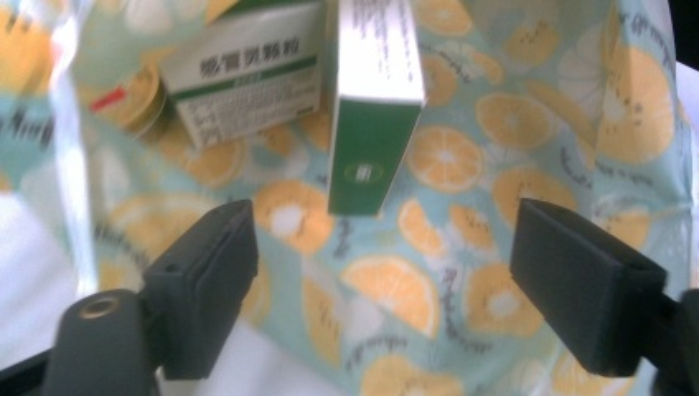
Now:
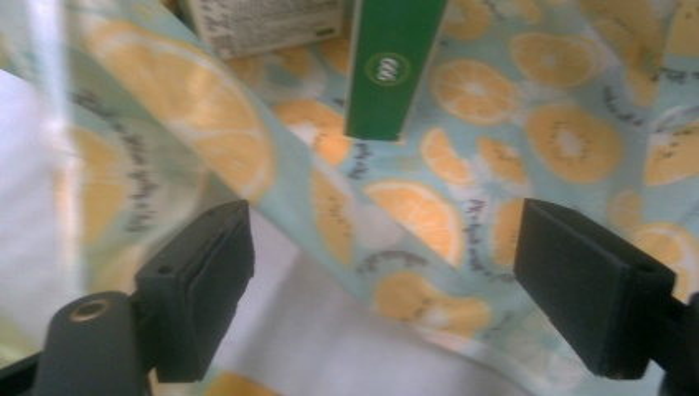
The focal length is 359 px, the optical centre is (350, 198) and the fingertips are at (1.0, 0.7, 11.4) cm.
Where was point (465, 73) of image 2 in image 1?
[436, 140]
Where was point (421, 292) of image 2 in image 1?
[403, 375]
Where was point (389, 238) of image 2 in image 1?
[373, 324]
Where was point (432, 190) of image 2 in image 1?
[410, 262]
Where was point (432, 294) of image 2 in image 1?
[413, 374]
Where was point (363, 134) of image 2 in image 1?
[345, 211]
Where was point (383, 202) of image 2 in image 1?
[366, 279]
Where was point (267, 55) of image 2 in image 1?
[252, 136]
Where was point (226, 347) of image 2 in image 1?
out of view
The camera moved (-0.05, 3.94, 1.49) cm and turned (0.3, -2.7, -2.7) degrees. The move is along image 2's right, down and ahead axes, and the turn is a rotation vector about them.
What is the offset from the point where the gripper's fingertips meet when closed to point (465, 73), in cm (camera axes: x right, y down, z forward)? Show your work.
Same point in image 1: (436, 140)
Lens distortion: small
With the camera's turn undone = (436, 140) rotated by (-0.3, 2.7, 2.7) degrees = (457, 146)
Shift in y = 146 - 73 = 73 px
Pixels from centre = 146 - 198 = -52 px
Depth = (focal length * move down - pixels from centre * move ahead) / shift = (359 * 3.94 - (-52) * 1.49) / 73 = (1414.46 - (-77.48)) / 73 = 1491.94 / 73 = 20.4 cm
Right of the camera = (x - centre x) * depth / focal length = (465 - 350) * 20.4 / 359 = 6.5 cm
Down from the camera = (y - centre y) * depth / focal length = (73 - 198) * 20.4 / 359 = -7.1 cm
From the fingertips = (right, down, depth) - fingertips = (6.5, -7.1, 20.4) - (1.0, 0.7, 11.4) = (5.5, -7.8, 9.0) cm
Would the fingertips close on that exact spot? no
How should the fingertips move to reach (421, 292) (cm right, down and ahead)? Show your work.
Same point in image 1: (403, 375)
Lens distortion: small
With the camera's turn undone = (403, 375) rotated by (-0.3, 2.7, 2.7) degrees = (412, 381)
Shift in y = 381 - 292 = 89 px
Pixels from centre = 381 - 198 = 183 px
Depth = (focal length * move down - pixels from centre * move ahead) / shift = (359 * 3.94 - 183 * 1.49) / 89 = (1414.46 - 272.67) / 89 = 1141.79 / 89 = 12.8 cm
Right of the camera = (x - centre x) * depth / focal length = (421 - 350) * 12.8 / 359 = 2.5 cm
Down from the camera = (y - centre y) * depth / focal length = (292 - 198) * 12.8 / 359 = 3.4 cm
From the fingertips = (right, down, depth) - fingertips = (2.5, 3.4, 12.8) - (1.0, 0.7, 11.4) = (1.5, 2.7, 1.4) cm
Would the fingertips close on that exact spot? no
